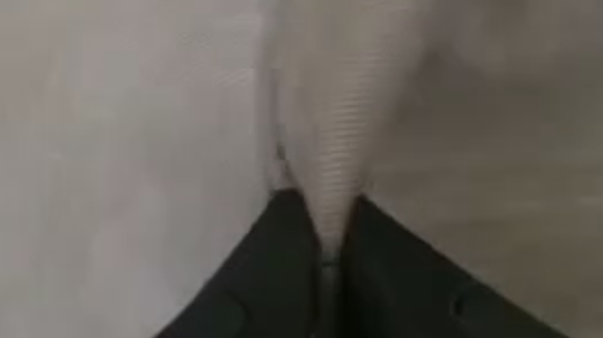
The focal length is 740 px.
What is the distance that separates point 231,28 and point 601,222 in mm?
90

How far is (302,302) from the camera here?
0.242 feet

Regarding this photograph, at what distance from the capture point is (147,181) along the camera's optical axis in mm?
171

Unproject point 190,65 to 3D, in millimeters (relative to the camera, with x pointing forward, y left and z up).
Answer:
(163, 25, 23)

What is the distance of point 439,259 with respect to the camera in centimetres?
8.4

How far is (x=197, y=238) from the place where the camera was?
0.563 ft

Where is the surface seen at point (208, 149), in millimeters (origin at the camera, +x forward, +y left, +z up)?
(167, 21, 5)

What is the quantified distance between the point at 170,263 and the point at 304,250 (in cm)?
9.3

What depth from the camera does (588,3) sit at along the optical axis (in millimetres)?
152

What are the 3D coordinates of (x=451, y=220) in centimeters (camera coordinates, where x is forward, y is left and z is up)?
(16.2, -3.2, -1.1)

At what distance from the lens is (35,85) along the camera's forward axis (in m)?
0.167

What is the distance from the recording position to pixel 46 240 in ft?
0.579

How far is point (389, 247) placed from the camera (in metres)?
0.087

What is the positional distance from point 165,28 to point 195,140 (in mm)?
26

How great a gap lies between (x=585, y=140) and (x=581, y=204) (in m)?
0.014

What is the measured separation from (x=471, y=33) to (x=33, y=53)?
9.8 centimetres

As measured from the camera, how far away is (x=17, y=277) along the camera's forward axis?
0.179 m
